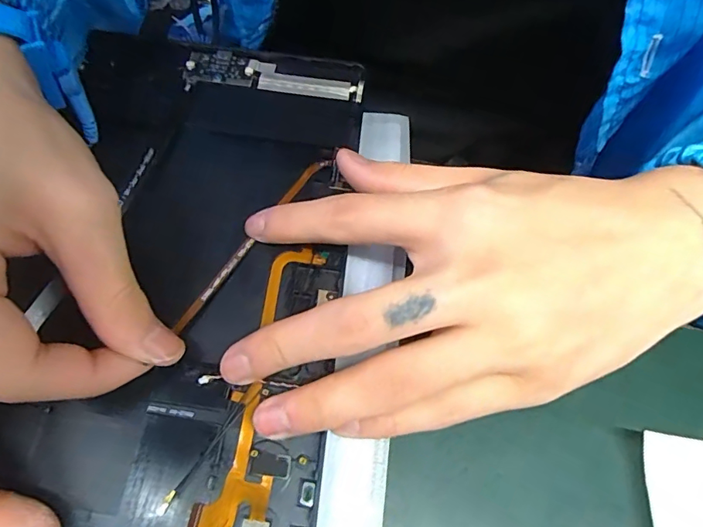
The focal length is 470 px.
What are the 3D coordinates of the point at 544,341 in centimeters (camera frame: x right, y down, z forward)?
(6.2, 2.5, 15.9)

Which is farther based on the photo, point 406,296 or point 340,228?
point 340,228

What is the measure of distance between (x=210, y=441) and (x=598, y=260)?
147 mm

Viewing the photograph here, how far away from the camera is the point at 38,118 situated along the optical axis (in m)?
0.145

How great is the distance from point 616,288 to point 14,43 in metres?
0.227

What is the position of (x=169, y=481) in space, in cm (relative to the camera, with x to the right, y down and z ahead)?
(-6.1, 7.3, 15.5)

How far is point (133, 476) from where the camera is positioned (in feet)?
0.505

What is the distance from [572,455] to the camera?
0.591 ft

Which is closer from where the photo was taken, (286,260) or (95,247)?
(95,247)

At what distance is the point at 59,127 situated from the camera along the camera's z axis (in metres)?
0.150

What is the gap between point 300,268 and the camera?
7.68 inches

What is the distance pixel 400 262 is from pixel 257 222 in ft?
0.209

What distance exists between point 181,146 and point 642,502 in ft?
0.769

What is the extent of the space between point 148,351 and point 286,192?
0.306 ft

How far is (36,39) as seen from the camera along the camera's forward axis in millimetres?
165

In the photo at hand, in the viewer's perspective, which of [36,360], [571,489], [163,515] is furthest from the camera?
[571,489]

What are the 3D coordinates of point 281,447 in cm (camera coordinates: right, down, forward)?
(-2.5, 6.4, 16.6)

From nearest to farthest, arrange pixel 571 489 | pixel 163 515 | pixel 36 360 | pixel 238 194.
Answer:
pixel 36 360 → pixel 163 515 → pixel 571 489 → pixel 238 194

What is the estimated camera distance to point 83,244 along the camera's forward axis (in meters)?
0.142

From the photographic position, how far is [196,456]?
160 mm

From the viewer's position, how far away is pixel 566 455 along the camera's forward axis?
18.0 centimetres

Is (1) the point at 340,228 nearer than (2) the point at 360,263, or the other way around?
(1) the point at 340,228
